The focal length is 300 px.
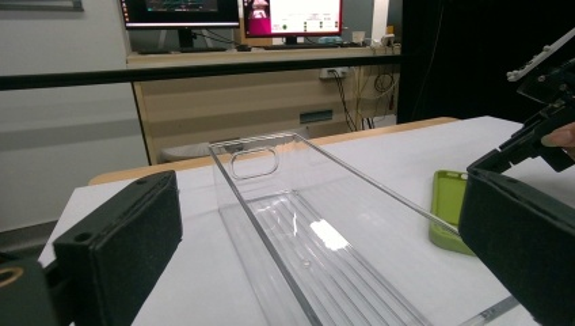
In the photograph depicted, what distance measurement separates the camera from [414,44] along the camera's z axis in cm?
142.7

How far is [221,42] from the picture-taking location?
1920 mm

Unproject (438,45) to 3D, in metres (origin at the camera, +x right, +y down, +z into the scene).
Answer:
(0.708, -0.550, 1.377)

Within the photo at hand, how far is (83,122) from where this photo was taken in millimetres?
1206

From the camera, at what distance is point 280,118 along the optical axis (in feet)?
5.243

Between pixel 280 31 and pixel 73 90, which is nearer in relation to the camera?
pixel 73 90

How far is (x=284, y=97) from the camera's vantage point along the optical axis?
155.6cm

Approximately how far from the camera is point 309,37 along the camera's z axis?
1890 mm

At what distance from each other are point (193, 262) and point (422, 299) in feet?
0.604

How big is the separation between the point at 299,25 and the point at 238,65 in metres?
0.858

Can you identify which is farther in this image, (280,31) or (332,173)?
(280,31)

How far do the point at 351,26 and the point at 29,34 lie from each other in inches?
77.14

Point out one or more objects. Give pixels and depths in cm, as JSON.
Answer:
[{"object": "tray", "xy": [319, 238], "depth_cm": 27.3}]

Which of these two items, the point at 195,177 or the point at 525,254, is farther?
the point at 195,177

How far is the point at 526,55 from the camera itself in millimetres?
1126

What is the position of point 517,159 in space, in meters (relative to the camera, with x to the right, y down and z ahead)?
(0.252, -0.003, 0.320)

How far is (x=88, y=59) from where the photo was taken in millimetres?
1142

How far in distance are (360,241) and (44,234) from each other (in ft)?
5.073
